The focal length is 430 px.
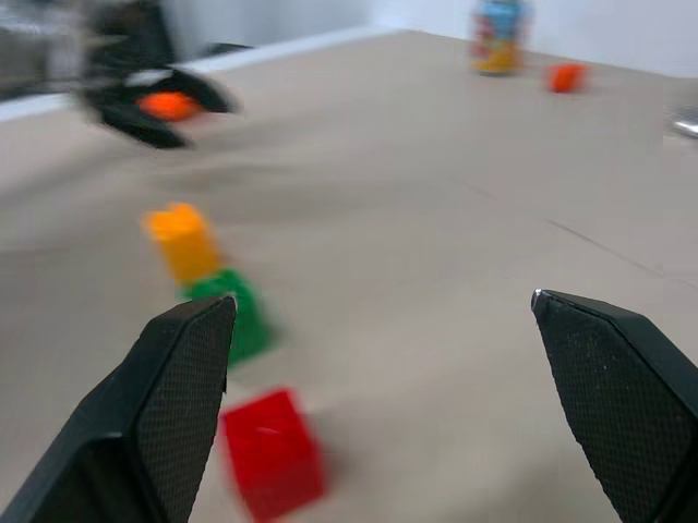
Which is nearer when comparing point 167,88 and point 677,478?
point 677,478

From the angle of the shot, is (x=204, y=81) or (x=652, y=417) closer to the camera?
(x=652, y=417)

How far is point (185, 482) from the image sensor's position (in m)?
0.07

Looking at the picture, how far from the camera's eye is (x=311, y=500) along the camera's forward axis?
0.514ft

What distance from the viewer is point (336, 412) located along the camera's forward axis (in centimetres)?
18.8

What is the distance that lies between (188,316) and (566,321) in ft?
0.24

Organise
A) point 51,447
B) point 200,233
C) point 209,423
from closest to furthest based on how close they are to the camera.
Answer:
point 51,447 → point 209,423 → point 200,233

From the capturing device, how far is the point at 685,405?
0.189ft

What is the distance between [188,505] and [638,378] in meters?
0.07

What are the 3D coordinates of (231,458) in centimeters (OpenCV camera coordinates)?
(-3.6, 6.6, 14.2)

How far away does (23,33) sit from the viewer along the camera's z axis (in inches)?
12.11

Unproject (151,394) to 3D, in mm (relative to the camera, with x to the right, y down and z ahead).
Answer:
(-27, 19, 61)

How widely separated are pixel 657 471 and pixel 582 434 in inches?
0.75

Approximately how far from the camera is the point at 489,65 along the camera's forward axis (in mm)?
627

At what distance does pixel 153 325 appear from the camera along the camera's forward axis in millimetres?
75

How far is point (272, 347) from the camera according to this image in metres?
0.22

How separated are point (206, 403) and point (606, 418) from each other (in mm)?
71

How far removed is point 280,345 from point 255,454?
0.282 feet

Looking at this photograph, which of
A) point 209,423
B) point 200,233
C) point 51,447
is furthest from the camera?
point 200,233

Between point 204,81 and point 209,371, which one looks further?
point 204,81

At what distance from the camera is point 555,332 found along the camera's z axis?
9.2 cm

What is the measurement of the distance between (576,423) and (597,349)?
0.02 metres

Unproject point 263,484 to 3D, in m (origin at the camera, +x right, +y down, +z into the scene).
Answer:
(-0.025, 0.072, 0.138)
